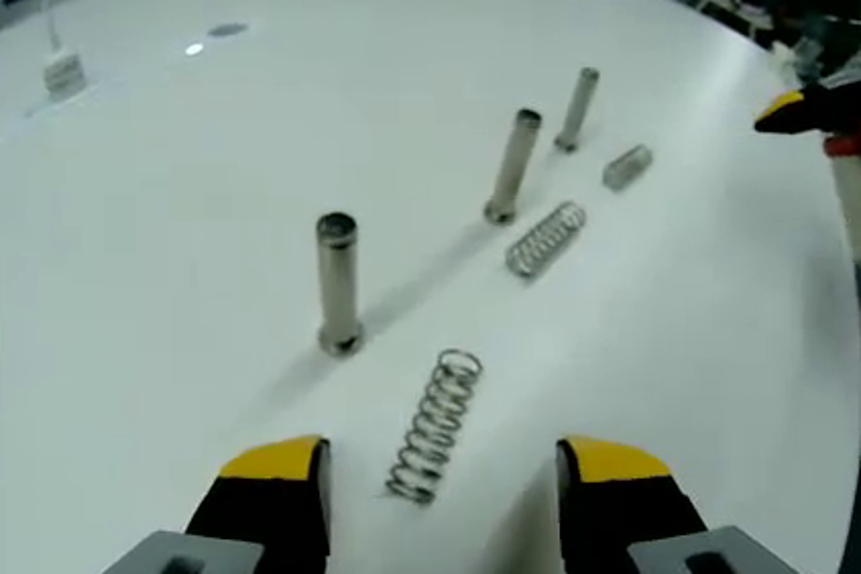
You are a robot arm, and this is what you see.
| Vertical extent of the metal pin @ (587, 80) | 6 cm |
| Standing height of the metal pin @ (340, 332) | 6 cm |
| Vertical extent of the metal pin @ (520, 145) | 6 cm |
